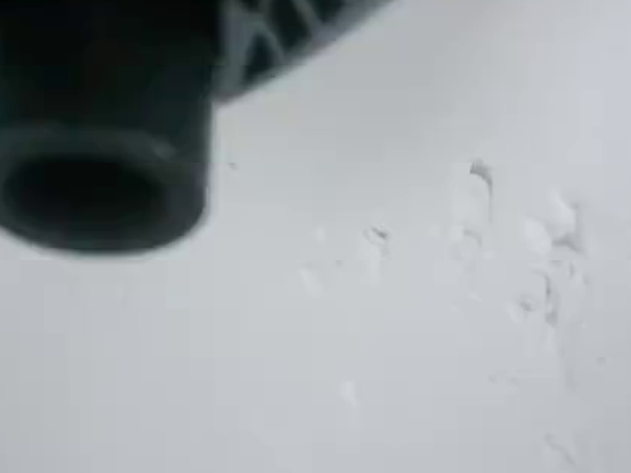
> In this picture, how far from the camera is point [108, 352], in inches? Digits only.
9.8
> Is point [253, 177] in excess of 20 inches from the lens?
no
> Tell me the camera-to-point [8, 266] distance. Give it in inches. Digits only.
9.5
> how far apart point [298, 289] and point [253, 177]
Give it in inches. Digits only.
1.8
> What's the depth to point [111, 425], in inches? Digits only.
9.8
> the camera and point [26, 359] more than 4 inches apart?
yes
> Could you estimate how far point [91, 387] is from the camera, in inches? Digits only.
9.8
